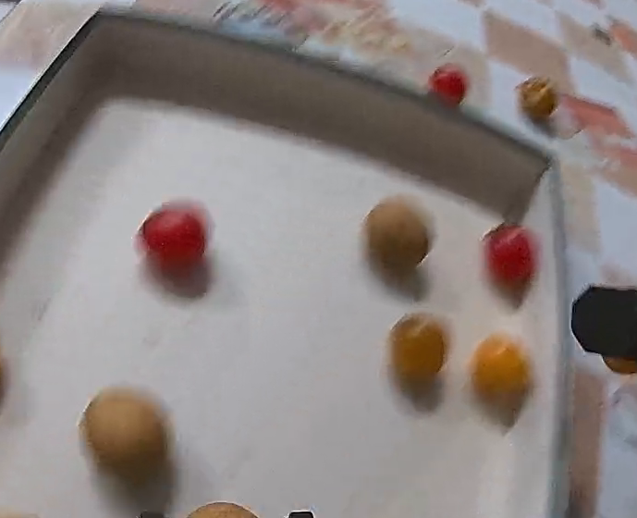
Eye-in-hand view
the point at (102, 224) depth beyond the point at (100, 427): 6.1 cm
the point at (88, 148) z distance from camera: 21.8 cm
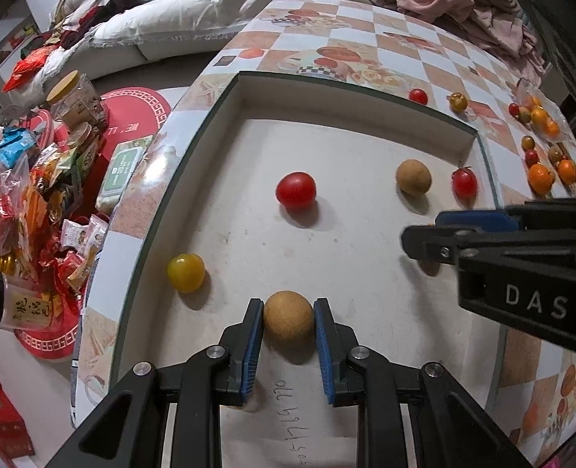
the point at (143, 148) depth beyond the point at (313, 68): 13.3 cm
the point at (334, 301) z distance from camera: 13.1 cm
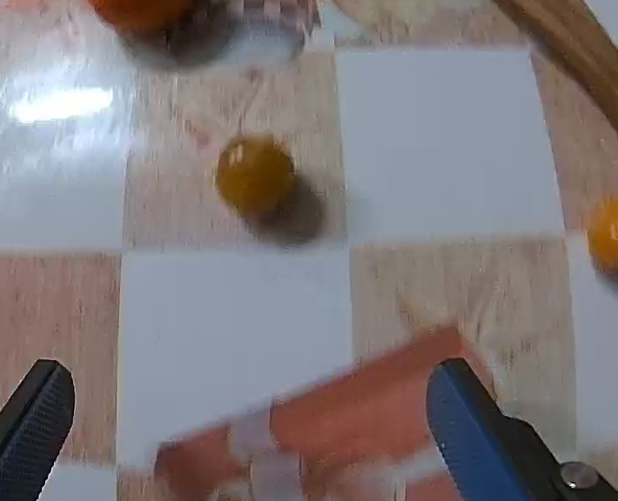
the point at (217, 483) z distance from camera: 13.6 cm
